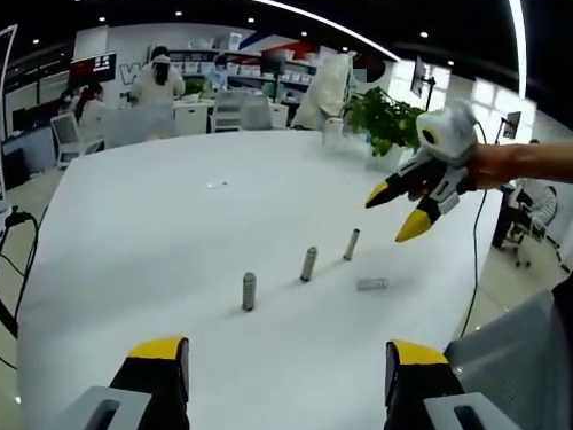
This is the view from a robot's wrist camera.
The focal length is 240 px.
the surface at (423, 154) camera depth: 12 inches
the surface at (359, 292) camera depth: 13 inches
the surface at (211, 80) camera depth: 169 inches
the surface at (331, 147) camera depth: 44 inches
